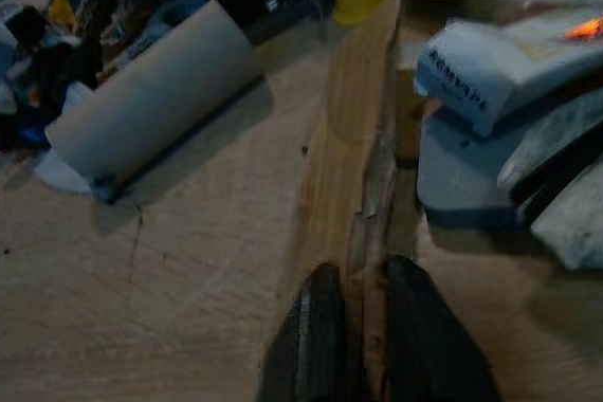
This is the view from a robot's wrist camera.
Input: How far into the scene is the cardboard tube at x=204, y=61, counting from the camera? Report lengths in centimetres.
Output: 21.9 centimetres
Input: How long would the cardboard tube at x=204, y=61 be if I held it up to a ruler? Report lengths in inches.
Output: 4.2 inches
